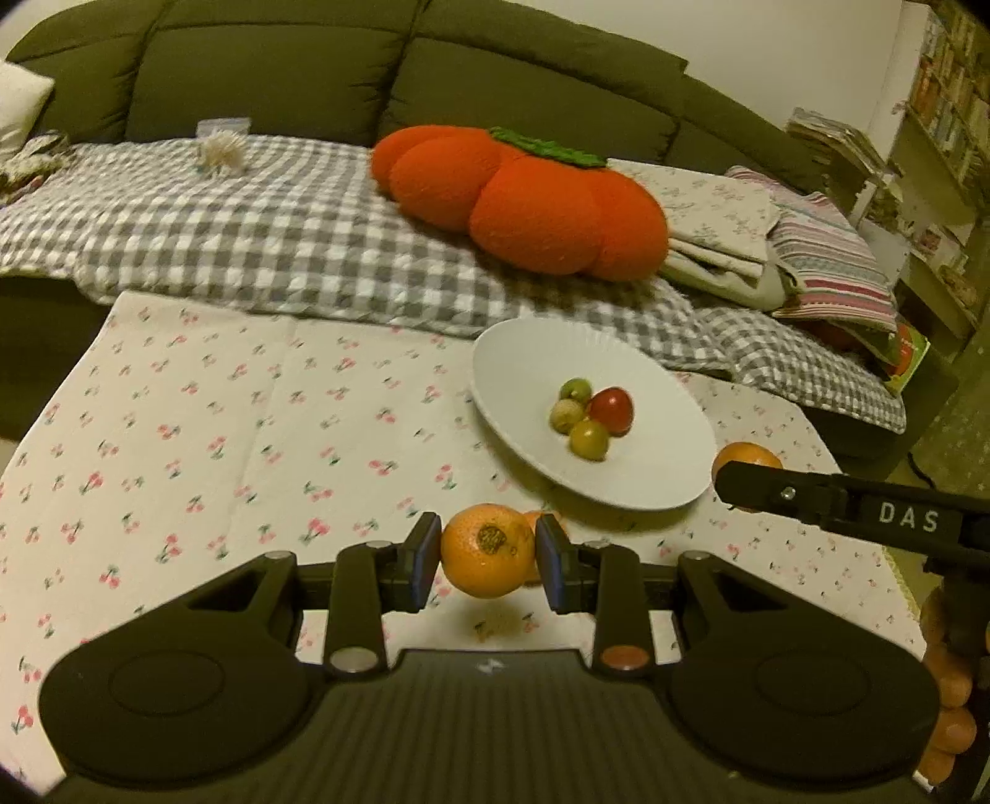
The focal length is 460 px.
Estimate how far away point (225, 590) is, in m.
0.076
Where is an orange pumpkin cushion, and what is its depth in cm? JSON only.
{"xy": [544, 216], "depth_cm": 38.6}
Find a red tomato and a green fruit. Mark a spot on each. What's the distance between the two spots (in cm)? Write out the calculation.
Red tomato: at (610, 406), depth ≈ 35.9 cm
Green fruit: at (589, 436), depth ≈ 32.7 cm
Difference across the image ≈ 3.4 cm
Depth difference = 35.9 − 32.7 = 3.2 cm
Distance = √(difference across the image² + depth difference²) = √(3.4² + 3.2²) = 4.7 cm
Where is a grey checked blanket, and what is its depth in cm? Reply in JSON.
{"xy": [301, 235], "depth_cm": 37.4}
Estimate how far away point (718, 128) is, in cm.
80.9
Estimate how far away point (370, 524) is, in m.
0.255
